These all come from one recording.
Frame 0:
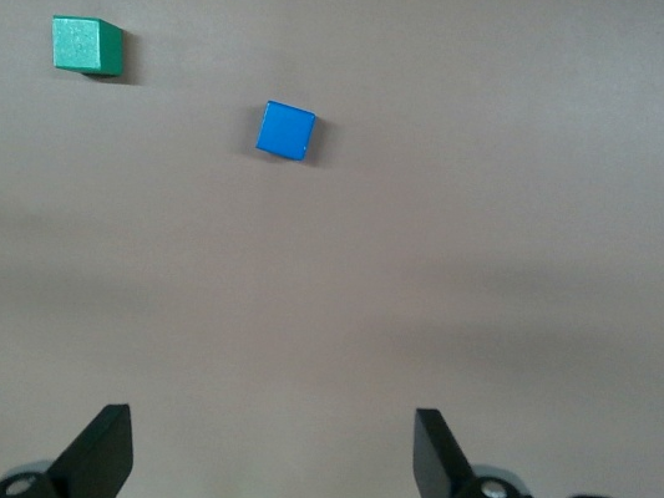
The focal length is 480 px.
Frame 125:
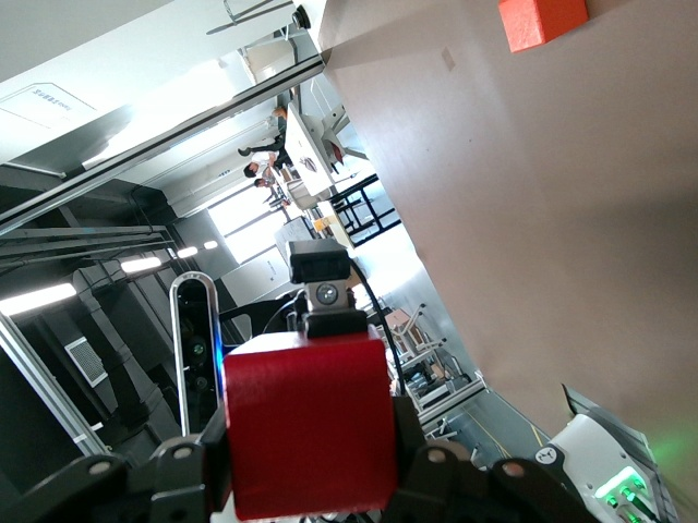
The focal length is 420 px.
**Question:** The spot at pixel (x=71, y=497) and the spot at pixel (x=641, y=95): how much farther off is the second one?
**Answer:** ~268 mm

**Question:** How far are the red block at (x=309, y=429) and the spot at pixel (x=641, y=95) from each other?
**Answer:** ~407 mm

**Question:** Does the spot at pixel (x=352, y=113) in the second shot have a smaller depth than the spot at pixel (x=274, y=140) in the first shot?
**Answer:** No

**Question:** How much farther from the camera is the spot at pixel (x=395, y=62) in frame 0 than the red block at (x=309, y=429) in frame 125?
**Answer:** 387 mm

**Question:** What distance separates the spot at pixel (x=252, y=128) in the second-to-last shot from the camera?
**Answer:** ~530 mm

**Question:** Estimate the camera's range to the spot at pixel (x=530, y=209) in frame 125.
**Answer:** ~620 mm

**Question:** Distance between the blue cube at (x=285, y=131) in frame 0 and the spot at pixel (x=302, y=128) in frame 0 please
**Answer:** ~17 mm

